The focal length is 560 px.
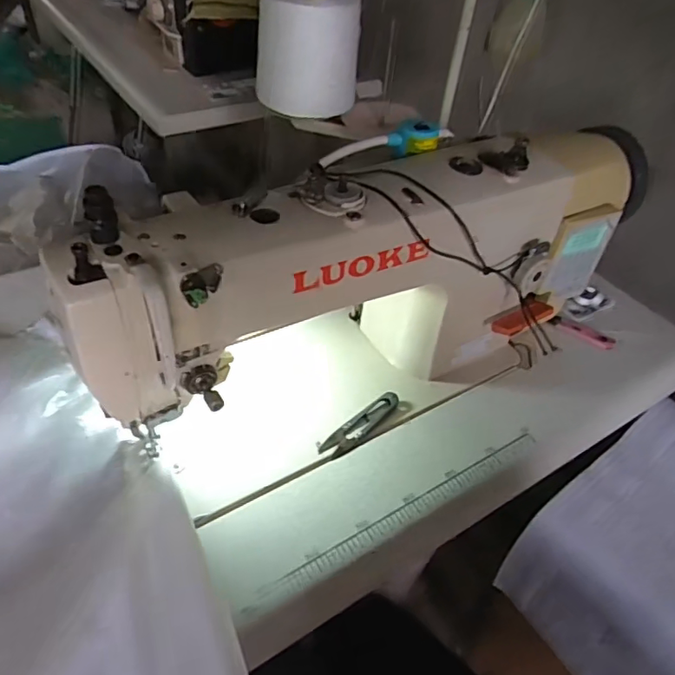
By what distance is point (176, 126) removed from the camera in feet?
3.49

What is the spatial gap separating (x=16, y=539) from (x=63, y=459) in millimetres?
74

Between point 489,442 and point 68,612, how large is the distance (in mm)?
391

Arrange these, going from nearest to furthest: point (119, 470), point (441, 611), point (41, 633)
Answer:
point (41, 633) < point (119, 470) < point (441, 611)

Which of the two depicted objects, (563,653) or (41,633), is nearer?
(41,633)

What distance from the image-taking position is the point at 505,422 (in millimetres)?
587

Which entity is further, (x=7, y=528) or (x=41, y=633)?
(x=7, y=528)

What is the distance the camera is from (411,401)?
58.2 cm

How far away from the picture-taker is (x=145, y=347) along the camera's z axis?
0.37m

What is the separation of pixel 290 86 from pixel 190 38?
1.521ft

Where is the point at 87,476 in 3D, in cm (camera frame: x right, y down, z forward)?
(-21.0, 11.7, 46.6)

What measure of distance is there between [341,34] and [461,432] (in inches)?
23.17

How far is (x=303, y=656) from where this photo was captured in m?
0.66

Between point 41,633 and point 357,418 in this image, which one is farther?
point 357,418

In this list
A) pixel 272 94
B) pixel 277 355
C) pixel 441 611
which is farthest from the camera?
pixel 441 611

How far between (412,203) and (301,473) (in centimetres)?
25.6

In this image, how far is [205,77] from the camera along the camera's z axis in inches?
48.03

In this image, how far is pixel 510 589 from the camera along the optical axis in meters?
0.84

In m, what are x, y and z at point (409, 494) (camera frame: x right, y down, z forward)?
(0.066, 0.142, 0.504)

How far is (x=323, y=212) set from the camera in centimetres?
42.0

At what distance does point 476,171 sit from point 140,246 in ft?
0.99

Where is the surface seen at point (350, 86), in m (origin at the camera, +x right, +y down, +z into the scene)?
(0.021, -0.391, 0.866)

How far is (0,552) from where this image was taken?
0.41 meters
